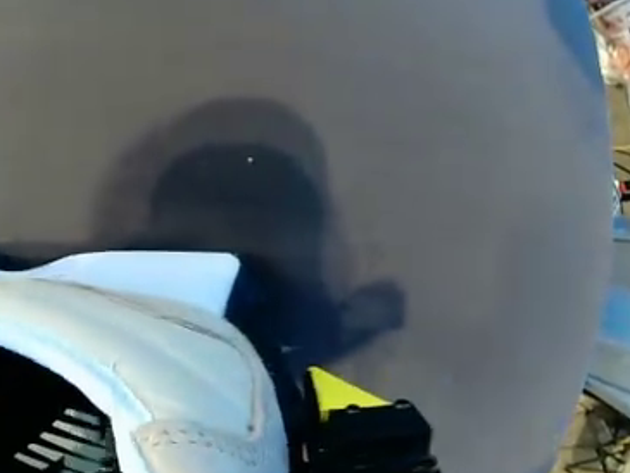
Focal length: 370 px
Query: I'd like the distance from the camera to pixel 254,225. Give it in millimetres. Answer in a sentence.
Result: Pixel 254,225 lies at roughly 144 millimeters from the camera.
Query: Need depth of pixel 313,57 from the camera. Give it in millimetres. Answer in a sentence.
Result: The range from the camera to pixel 313,57 is 148 millimeters.
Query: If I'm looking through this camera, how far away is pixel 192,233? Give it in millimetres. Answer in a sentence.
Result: Pixel 192,233 is at a depth of 139 millimeters.
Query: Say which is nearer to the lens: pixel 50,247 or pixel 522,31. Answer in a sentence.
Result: Measured from the camera, the closer of pixel 50,247 and pixel 522,31 is pixel 50,247.
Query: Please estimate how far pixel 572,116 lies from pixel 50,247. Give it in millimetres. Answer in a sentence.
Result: Measured in 3D, the distance from pixel 572,116 to pixel 50,247 is 300 millimeters.
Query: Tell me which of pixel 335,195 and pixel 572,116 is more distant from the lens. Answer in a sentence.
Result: Of pixel 335,195 and pixel 572,116, the more remote from the camera is pixel 572,116.
